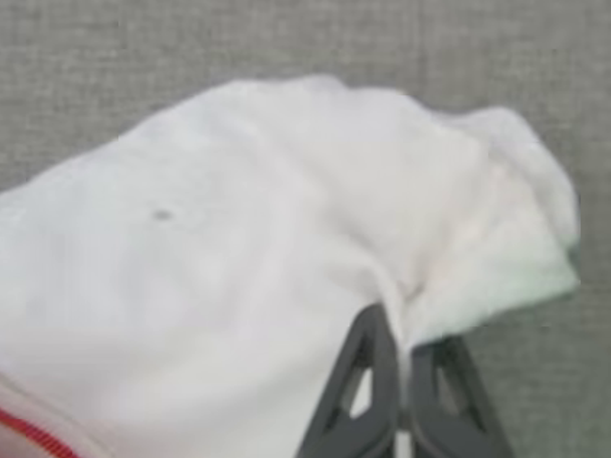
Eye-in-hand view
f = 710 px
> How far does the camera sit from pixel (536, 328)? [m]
Approximately 0.125 meters.
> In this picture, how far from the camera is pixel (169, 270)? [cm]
13.2 centimeters, roughly.
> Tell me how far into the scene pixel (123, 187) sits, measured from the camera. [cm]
Its depth is about 13.7 centimeters.
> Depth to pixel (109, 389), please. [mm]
It's about 133 millimeters away.
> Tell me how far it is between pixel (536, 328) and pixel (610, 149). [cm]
Straight line: 3.7 centimeters.
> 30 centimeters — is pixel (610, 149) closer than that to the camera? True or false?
True.
